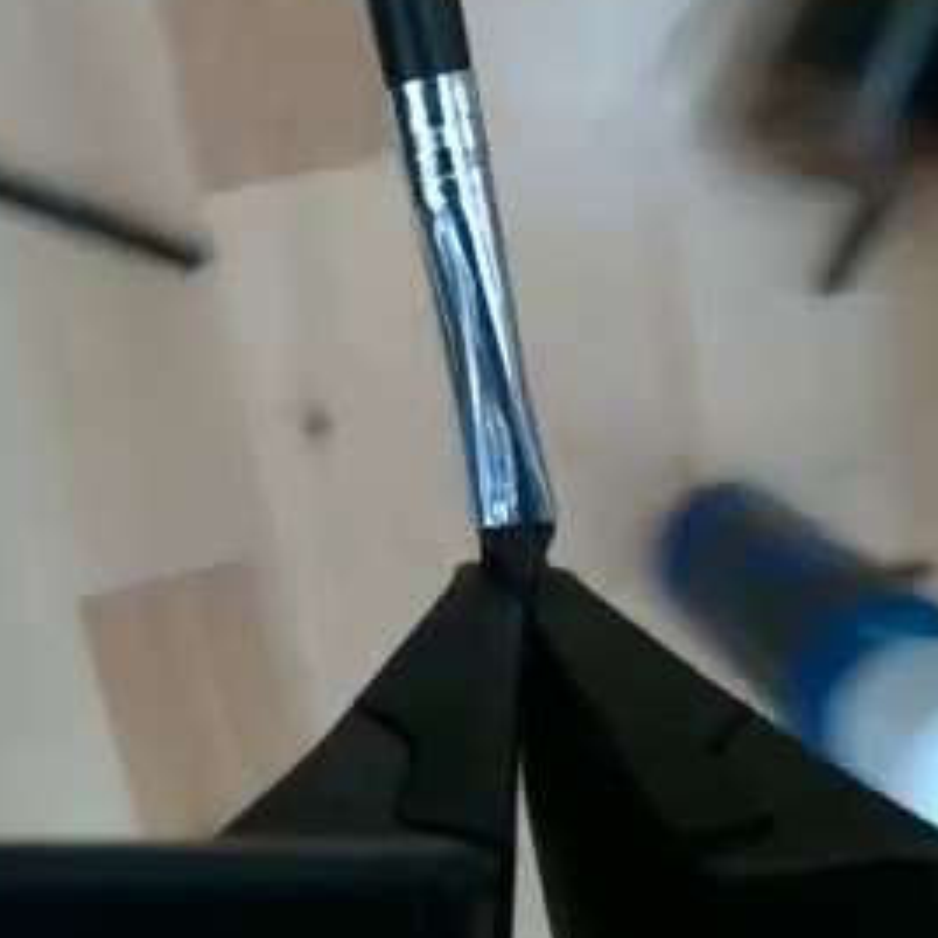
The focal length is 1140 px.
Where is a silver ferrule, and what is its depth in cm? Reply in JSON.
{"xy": [435, 103], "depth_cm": 9.6}
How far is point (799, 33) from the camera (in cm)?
21.2
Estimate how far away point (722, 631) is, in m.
0.213
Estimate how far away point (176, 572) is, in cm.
23.4
